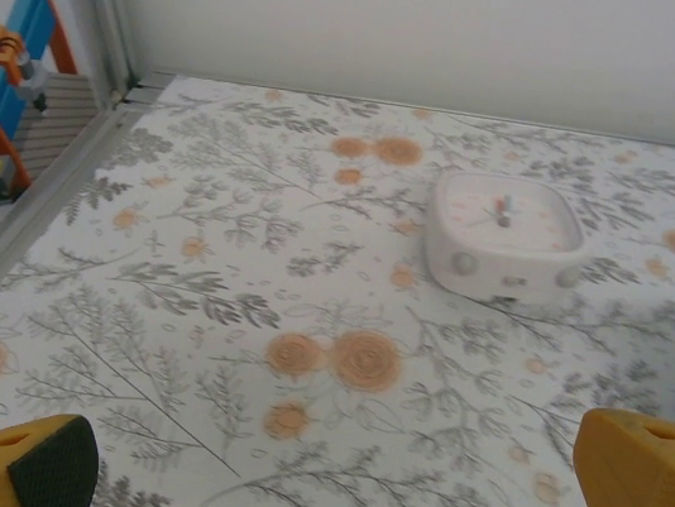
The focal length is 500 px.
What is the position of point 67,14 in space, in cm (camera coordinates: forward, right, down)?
(44.3, -24.7, -21.9)

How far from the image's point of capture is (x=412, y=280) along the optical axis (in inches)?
12.79

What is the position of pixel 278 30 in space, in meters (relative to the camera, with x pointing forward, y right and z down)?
(0.506, -0.060, -0.228)

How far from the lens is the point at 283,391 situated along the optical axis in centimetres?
26.5

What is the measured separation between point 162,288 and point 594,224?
0.310 metres

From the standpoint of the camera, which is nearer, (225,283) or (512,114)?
(225,283)

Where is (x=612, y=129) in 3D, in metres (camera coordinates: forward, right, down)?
(0.516, 0.283, -0.128)

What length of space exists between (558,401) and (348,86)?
385 mm

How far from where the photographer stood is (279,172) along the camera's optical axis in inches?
15.38

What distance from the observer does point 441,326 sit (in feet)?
0.988

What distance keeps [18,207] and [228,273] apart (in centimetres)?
20.9

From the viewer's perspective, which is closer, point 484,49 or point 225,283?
point 225,283

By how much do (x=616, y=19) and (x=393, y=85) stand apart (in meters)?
0.207

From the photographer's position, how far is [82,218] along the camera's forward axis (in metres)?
0.344

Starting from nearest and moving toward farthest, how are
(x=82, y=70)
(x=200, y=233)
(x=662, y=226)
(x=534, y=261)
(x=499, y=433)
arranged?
1. (x=499, y=433)
2. (x=534, y=261)
3. (x=200, y=233)
4. (x=662, y=226)
5. (x=82, y=70)

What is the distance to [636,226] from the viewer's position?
374mm

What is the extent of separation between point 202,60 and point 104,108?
0.123m

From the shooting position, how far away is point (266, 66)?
0.536m

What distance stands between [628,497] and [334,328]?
8.69 inches

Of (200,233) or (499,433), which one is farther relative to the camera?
(200,233)

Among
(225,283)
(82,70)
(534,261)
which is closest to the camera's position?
(534,261)

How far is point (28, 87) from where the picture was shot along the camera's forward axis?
1.354 ft

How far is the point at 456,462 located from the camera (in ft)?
0.809
